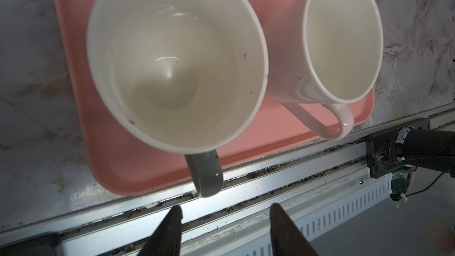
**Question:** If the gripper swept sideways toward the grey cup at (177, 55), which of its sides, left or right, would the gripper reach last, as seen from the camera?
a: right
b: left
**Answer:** b

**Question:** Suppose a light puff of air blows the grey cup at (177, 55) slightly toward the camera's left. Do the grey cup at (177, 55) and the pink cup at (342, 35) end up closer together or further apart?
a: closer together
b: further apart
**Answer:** b

